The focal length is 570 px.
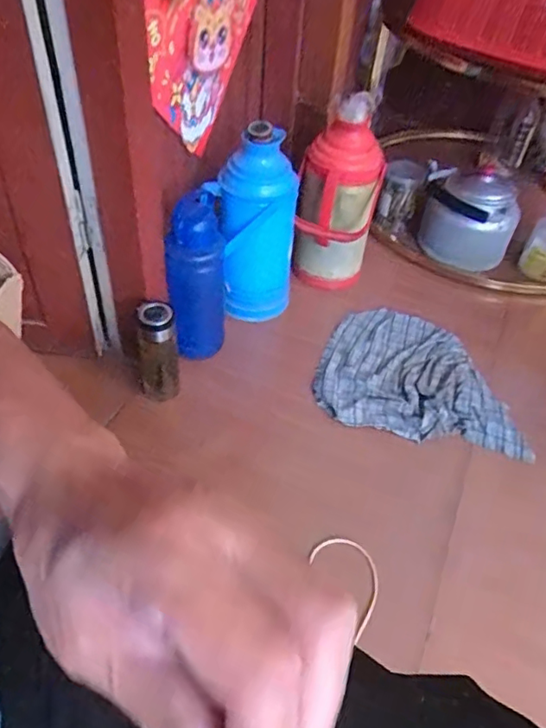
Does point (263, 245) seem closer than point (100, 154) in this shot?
No

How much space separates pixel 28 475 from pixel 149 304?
678 mm

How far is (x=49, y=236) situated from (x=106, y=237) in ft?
0.273

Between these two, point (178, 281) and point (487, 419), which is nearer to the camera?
point (178, 281)

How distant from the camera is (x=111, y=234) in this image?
874mm

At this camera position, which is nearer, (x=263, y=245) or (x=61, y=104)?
(x=61, y=104)

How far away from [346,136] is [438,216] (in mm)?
356

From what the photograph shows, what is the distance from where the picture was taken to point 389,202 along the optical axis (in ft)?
4.344

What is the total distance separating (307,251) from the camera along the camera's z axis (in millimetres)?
1213

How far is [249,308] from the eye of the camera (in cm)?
113.2

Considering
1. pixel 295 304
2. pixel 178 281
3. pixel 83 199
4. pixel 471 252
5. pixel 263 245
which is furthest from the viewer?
pixel 471 252

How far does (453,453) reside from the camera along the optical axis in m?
0.976

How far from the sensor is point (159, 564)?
16.3cm

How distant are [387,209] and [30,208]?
824 mm

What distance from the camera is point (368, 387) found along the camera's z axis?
105.5 cm

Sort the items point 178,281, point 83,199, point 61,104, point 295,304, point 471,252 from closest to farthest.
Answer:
point 61,104
point 83,199
point 178,281
point 295,304
point 471,252

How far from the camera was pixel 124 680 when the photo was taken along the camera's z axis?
18.0 centimetres

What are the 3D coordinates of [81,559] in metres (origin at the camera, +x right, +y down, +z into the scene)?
(-0.062, 0.063, 0.184)

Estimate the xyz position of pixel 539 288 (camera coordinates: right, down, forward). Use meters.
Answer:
(0.611, -0.173, 1.300)

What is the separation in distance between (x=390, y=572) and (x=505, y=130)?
4.892ft

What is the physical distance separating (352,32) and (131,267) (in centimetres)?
55.8

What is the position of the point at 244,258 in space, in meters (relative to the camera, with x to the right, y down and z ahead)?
(-0.053, -0.198, 1.070)

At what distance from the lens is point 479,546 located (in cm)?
86.0
